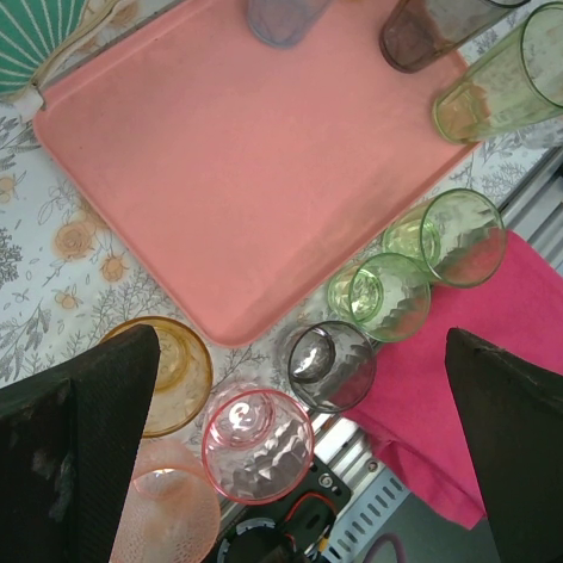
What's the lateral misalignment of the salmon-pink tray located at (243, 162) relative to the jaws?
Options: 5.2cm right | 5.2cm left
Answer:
5.2cm left
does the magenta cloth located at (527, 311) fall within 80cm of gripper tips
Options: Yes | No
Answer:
Yes
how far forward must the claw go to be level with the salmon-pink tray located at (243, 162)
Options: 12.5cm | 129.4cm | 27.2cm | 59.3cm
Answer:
27.2cm
